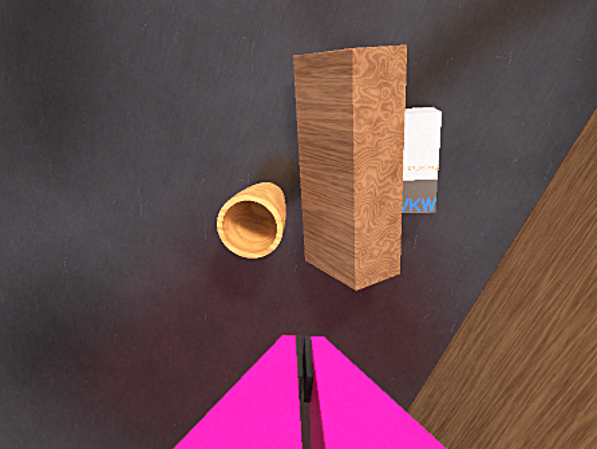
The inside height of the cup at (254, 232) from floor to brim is 6.5 cm.
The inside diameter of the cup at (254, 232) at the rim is 4.4 cm.
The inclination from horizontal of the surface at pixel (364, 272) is 39 degrees.
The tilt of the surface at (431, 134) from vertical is 90 degrees.
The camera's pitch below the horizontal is 69 degrees.
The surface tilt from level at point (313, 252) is 51 degrees.
